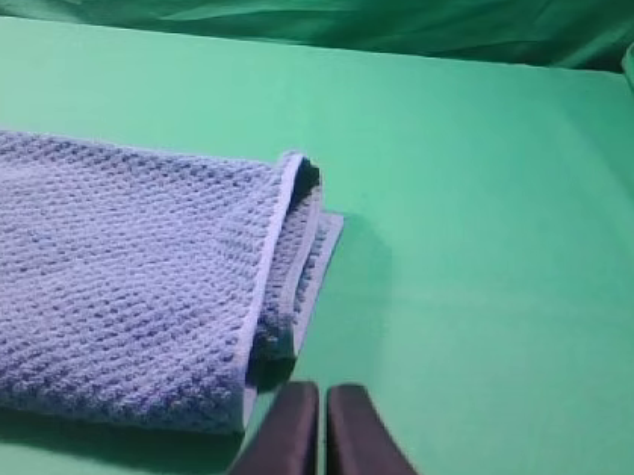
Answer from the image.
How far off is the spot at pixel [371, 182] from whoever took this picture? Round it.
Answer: 53 cm
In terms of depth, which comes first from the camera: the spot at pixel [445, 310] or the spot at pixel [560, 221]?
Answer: the spot at pixel [445, 310]
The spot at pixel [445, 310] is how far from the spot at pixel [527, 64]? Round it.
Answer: 40 cm
